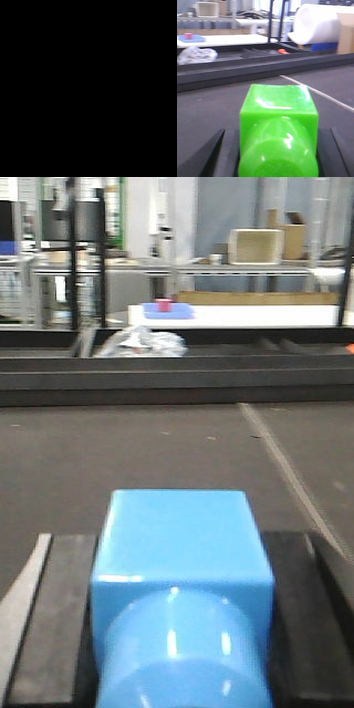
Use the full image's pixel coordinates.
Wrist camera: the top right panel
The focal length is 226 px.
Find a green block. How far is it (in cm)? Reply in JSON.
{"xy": [278, 112], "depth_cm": 10.3}
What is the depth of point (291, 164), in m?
0.087
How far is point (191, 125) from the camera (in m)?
0.731
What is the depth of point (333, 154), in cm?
10.0
